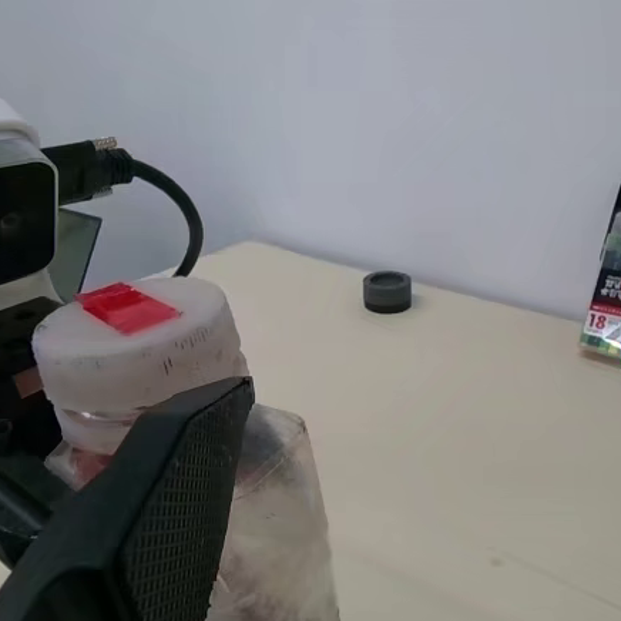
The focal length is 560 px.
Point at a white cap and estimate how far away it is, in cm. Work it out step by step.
Pixel: (98, 369)
Endpoints: (41, 376), (231, 316)
Span in pixels = sqrt((231 - 41)^2 + (376 - 316)^2) = 199 px
Real span ≈ 3.7 cm
Distance from the camera = focal length * real span / span in pixels = 560 * 3.7 / 199 = 10.4 cm
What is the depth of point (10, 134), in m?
0.14
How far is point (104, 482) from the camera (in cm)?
6.5
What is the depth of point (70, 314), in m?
0.12
